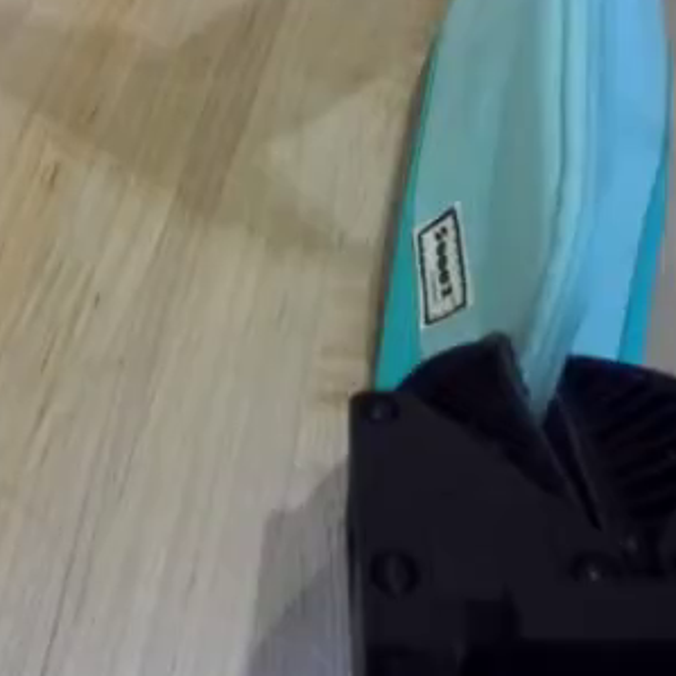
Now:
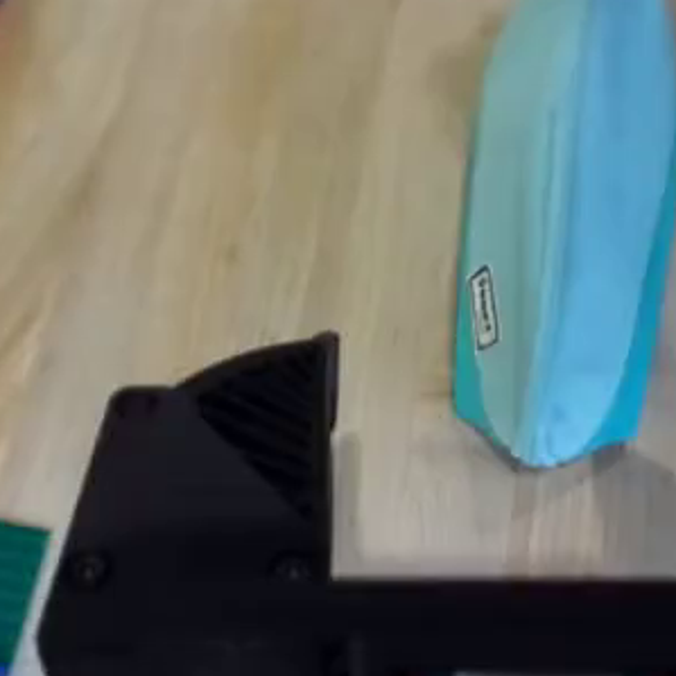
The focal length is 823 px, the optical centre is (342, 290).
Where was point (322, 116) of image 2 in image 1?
[205, 36]
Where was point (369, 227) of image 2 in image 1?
[256, 174]
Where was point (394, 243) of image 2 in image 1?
[289, 198]
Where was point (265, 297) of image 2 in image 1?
[95, 241]
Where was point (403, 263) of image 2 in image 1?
[299, 225]
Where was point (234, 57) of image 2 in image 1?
out of view
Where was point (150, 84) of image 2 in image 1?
out of view
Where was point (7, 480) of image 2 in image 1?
out of view
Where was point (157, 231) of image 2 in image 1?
out of view
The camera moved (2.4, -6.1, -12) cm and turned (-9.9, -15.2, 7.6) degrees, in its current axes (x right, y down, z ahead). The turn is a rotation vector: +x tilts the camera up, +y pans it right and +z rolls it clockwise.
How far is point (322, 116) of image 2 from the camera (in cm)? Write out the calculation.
Same point in image 1: (205, 36)
Lens distortion: small
With the camera's turn undone = (205, 36) rotated by (9.9, 15.2, -7.6) degrees = (379, -118)
Shift in y = -118 - 116 = -234 px
Pixels from centre = -118 - 290 = -408 px
Depth = (focal length · move down - pixels from centre · move ahead) / shift = (823 · (-6.1) - (-408) · (-12)) / (-234) = (-5020.3 - 4896) / (-234) = -9916.3 / (-234) = 42.4 cm
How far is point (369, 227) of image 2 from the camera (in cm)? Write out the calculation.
Same point in image 1: (256, 174)
Lens distortion: small
With the camera's turn undone = (256, 174) rotated by (9.9, 15.2, -7.6) degrees = (451, 21)
Shift in y = 21 - 227 = -206 px
Pixels from centre = 21 - 290 = -269 px
Depth = (focal length · move down - pixels from centre · move ahead) / shift = (823 · (-6.1) - (-269) · (-12)) / (-206) = (-5020.3 - 3228) / (-206) = -8248.3 / (-206) = 40.0 cm
